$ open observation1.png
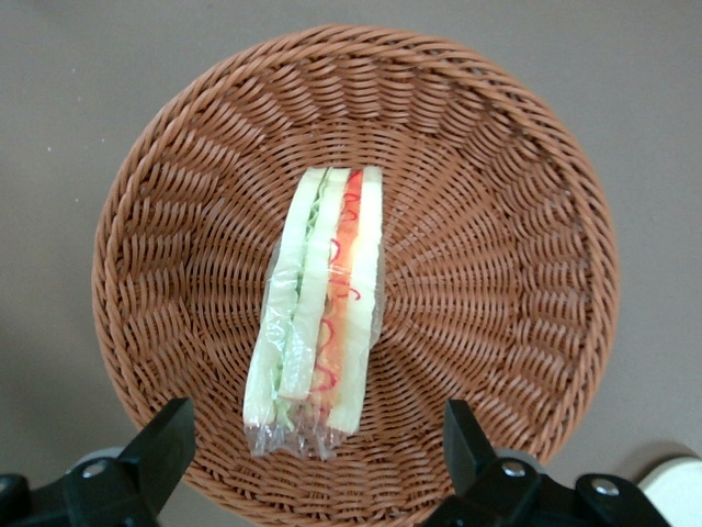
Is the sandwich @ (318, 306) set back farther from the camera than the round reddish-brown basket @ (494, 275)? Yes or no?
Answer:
no
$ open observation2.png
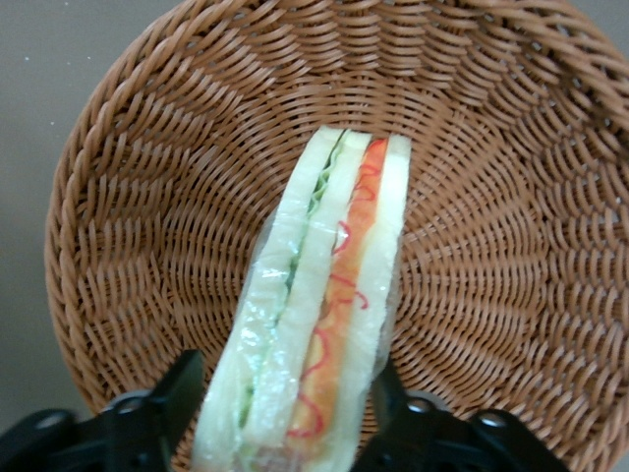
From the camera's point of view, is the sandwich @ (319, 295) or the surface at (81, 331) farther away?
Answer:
I think the surface at (81, 331).
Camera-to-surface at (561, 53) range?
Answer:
Around 14.9 cm.
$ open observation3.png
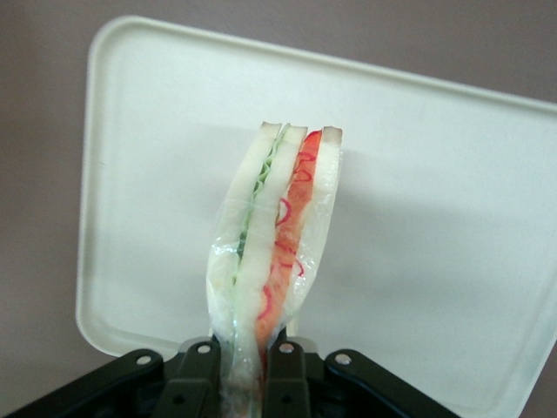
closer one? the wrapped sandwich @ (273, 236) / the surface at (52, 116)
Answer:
It looks like the wrapped sandwich @ (273, 236) is nearer.
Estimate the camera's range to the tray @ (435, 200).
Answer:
The camera is 24.9 cm from the tray @ (435, 200).
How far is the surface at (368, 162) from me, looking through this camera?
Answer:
It's roughly 24.5 cm from the lens.
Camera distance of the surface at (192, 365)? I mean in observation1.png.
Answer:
Roughly 27.8 cm.
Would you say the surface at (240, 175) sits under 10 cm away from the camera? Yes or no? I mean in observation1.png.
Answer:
no
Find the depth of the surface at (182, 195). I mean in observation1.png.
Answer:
The depth is 25.4 cm.
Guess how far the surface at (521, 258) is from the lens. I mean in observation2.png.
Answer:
The camera is 20.4 cm from the surface at (521, 258).
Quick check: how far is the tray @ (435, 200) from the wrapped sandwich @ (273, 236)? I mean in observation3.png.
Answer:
~16.4 cm
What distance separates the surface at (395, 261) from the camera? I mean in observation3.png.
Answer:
26.2 cm.
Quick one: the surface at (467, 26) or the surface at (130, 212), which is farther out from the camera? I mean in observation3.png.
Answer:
The surface at (130, 212) is deeper.
